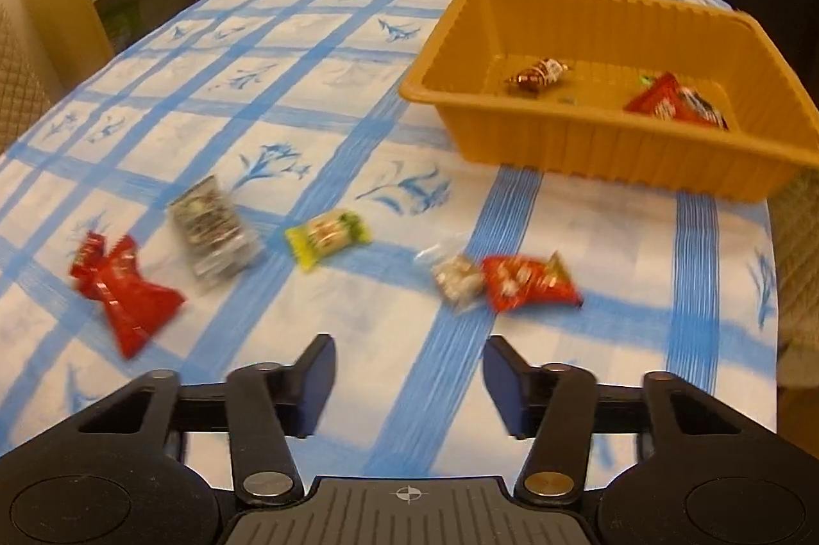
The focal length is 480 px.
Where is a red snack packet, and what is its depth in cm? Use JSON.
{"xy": [517, 280], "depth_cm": 23.4}
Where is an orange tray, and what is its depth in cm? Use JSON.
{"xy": [496, 29], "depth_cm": 40.7}
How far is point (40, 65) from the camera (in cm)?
104.5
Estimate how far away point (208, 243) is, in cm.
27.0
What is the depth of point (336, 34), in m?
0.500
